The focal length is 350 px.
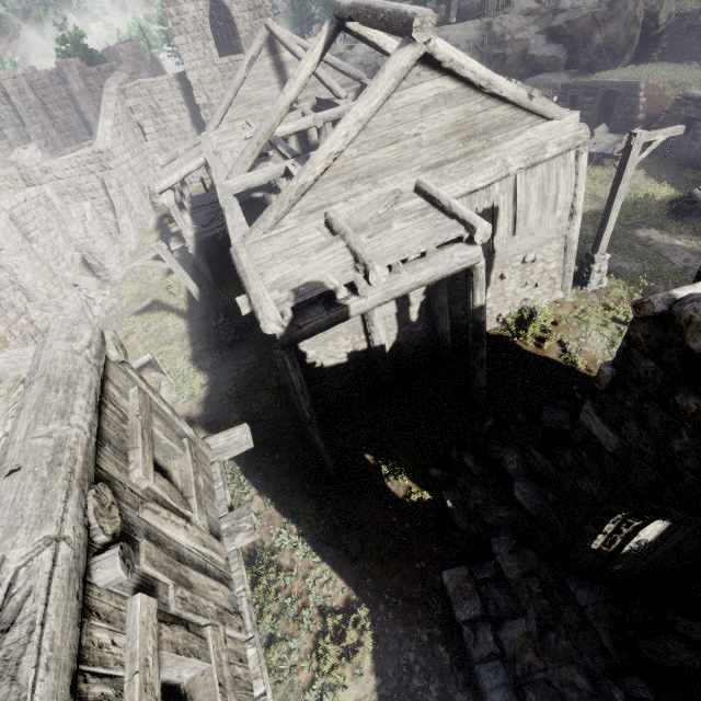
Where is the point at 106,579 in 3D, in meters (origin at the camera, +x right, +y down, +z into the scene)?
(-1.60, 1.51, 2.30)

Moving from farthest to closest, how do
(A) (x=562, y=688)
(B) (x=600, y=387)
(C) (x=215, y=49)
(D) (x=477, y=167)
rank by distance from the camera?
1. (C) (x=215, y=49)
2. (D) (x=477, y=167)
3. (A) (x=562, y=688)
4. (B) (x=600, y=387)

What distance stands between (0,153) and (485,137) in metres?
40.3

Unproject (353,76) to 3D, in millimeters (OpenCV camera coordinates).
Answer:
(142, -14262, 18219)

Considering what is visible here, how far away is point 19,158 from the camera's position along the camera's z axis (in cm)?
2131

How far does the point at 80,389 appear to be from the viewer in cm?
307

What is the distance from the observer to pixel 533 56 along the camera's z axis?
25.2 m

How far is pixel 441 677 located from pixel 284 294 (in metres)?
8.10

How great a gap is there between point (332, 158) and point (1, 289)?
889 inches

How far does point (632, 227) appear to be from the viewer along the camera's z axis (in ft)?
47.4

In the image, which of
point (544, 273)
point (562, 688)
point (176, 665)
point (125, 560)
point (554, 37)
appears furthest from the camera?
point (554, 37)

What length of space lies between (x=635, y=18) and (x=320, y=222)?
32779 mm

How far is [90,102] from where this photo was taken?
27234 mm

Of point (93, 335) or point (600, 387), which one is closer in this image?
point (93, 335)

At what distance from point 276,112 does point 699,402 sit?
1147cm

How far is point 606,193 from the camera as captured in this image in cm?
1650

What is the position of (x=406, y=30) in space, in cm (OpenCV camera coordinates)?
(100, -568, 621)

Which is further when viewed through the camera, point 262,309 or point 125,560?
point 262,309

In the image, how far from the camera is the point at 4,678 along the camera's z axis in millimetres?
1590

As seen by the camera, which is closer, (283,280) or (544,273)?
(283,280)

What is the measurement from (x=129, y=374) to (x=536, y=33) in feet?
114

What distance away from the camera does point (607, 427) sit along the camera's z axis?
189 inches

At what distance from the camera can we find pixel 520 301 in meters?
11.8
